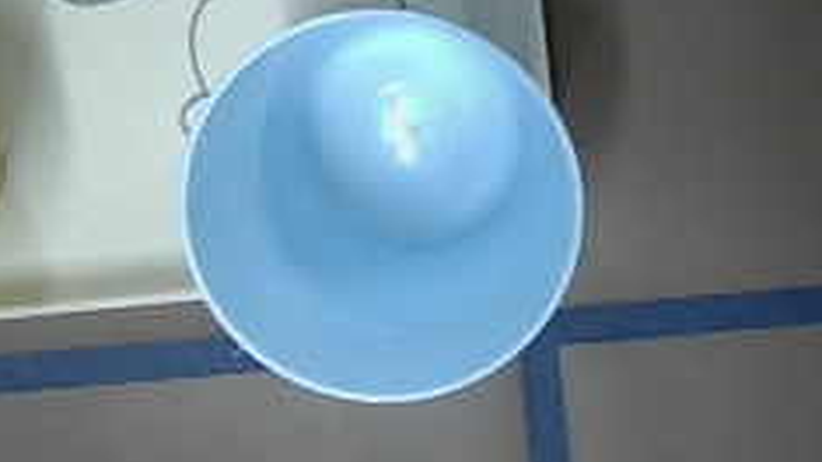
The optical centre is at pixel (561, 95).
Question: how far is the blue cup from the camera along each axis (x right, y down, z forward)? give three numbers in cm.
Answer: (-4.2, 2.6, 37.0)

